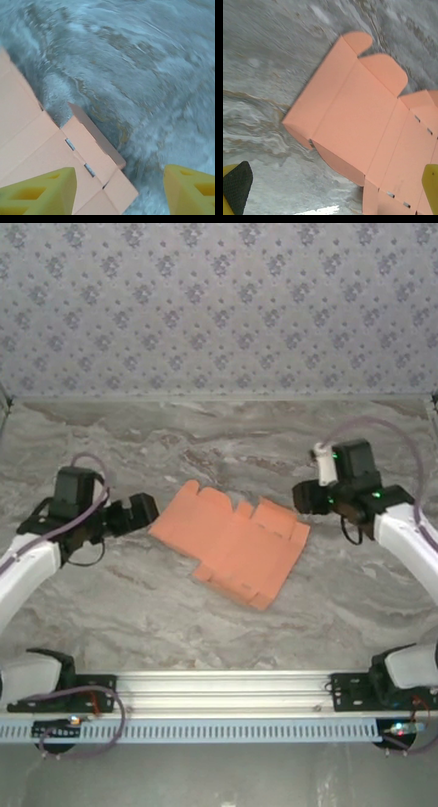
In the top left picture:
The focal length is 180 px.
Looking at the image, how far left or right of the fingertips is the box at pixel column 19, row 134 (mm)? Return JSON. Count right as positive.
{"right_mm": -148}

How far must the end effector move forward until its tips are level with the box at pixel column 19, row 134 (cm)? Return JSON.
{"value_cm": 14.9}

